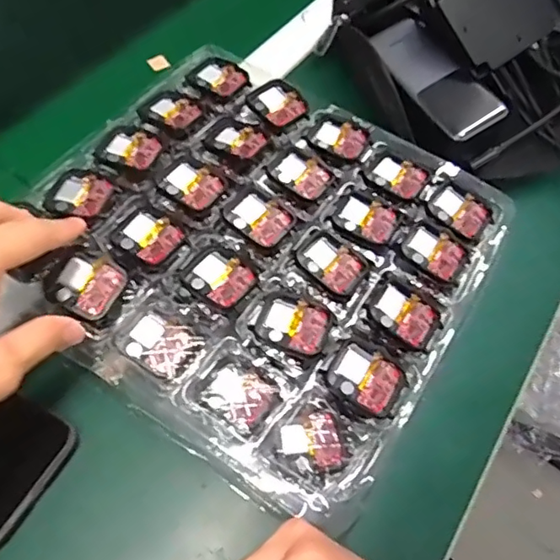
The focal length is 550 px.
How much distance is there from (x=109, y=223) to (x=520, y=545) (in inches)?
39.53

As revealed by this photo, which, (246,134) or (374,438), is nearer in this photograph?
(374,438)

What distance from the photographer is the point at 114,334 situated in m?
0.333

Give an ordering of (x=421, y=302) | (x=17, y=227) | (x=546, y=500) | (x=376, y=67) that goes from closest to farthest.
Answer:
(x=17, y=227)
(x=421, y=302)
(x=376, y=67)
(x=546, y=500)

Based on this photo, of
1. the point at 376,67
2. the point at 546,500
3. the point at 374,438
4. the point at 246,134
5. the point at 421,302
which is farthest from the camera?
the point at 546,500

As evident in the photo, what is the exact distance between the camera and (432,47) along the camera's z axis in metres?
0.467

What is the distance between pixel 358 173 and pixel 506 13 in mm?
175

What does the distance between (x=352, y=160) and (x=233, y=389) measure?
190 mm

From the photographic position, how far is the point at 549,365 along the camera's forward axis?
41.76 inches

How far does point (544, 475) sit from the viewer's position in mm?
1052

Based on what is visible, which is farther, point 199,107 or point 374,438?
point 199,107

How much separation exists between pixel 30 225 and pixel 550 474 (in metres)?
1.088

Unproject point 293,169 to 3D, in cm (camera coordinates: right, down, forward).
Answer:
(1.0, -7.9, 39.5)

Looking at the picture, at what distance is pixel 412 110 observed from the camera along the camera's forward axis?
0.447 meters

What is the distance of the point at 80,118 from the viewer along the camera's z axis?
55.7cm

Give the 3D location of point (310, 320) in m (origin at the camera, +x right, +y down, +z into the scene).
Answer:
(0.019, 0.024, 0.335)

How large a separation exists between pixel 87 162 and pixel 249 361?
0.184 metres

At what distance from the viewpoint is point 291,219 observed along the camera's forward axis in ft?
1.229

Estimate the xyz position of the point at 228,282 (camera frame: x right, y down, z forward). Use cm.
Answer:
(-3.2, 0.2, 34.2)

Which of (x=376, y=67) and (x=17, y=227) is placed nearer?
(x=17, y=227)

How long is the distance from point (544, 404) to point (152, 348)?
3.008 feet

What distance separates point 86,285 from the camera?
33.0 centimetres

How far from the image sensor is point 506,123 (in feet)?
1.477
